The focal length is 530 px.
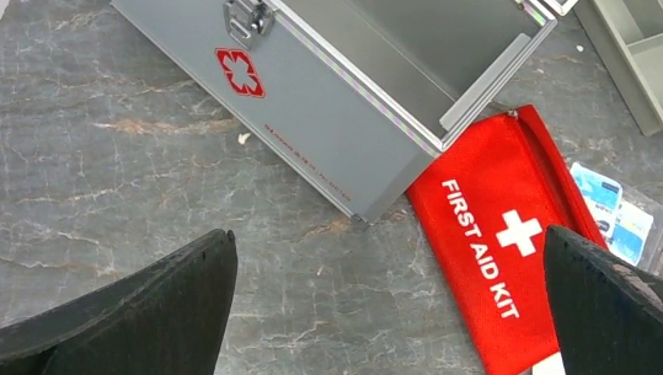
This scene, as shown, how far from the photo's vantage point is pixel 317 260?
0.387 metres

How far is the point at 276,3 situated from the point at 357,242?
18.9 centimetres

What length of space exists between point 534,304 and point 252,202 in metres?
0.219

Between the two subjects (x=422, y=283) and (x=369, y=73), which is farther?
(x=369, y=73)

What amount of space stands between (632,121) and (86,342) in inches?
19.91

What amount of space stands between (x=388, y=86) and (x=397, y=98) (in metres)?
0.013

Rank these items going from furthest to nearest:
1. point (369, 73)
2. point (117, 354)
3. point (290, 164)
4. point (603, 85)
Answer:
point (603, 85)
point (369, 73)
point (290, 164)
point (117, 354)

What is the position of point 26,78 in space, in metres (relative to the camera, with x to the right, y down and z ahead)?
(-0.211, -0.077, 0.394)

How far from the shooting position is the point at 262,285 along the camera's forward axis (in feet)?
1.238

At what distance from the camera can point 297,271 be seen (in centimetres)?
38.3

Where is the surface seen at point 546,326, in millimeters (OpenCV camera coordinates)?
(158, 102, 375)

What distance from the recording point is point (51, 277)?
0.360 m

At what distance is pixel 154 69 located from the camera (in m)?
0.410

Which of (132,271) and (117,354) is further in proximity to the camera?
(132,271)

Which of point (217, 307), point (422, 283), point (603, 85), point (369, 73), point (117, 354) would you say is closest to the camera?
point (117, 354)

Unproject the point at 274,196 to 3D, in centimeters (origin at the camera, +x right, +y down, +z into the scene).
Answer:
(-4.0, 0.6, 39.6)

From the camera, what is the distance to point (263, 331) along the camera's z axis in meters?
0.369

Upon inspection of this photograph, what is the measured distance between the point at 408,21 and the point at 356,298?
0.220 m

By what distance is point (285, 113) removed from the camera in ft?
1.081

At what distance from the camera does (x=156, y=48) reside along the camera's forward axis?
415 millimetres

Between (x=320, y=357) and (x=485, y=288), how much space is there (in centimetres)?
12.7

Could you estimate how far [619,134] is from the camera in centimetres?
46.0

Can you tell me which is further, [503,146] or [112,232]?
[503,146]
